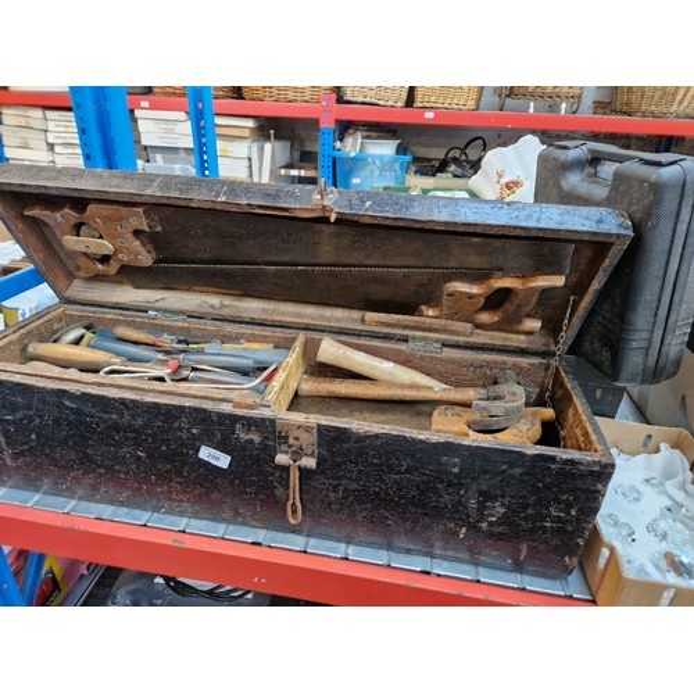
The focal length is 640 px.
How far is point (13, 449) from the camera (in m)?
0.906
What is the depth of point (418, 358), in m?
1.033
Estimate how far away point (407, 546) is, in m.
0.856
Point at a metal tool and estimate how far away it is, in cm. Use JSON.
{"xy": [408, 379], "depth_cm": 100.2}
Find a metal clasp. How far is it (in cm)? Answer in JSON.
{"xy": [296, 460], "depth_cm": 81.6}
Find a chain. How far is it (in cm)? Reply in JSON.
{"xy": [557, 362], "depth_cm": 97.4}
